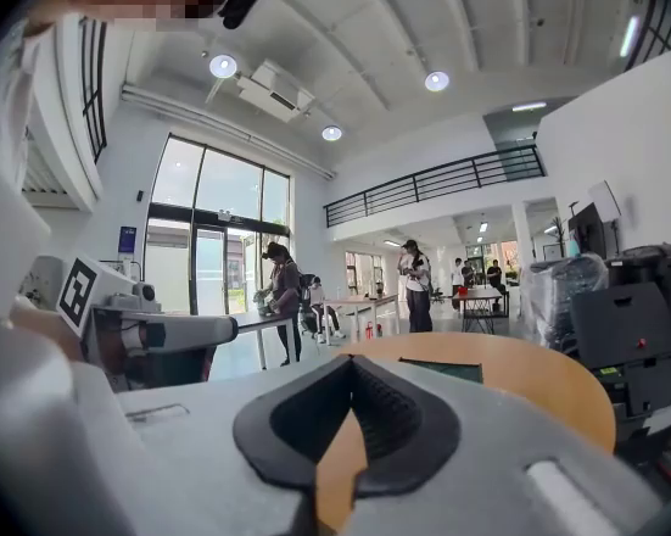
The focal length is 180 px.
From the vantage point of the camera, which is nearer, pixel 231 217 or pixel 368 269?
pixel 231 217

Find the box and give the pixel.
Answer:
(447, 370)

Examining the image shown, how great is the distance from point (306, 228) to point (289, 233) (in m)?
0.517

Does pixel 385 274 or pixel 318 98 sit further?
pixel 385 274

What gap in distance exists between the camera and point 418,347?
799 millimetres

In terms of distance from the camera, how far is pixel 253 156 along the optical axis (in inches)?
161.92

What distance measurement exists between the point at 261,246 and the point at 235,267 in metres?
0.805

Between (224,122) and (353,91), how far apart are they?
321.1 centimetres

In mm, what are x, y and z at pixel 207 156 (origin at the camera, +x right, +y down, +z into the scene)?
(-2996, -2506, 3404)

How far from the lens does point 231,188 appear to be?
393.4 cm

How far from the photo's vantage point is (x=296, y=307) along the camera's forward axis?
6.701ft

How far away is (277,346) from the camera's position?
2.993 m

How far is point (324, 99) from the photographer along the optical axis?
373.6 cm

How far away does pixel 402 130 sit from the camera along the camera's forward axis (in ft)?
13.753

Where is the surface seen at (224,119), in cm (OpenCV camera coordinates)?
(-256.3, -325.6, 311.9)

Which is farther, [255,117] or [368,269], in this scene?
[368,269]

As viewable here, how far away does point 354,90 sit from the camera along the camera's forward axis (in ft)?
11.462

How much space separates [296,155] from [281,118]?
1.107 m
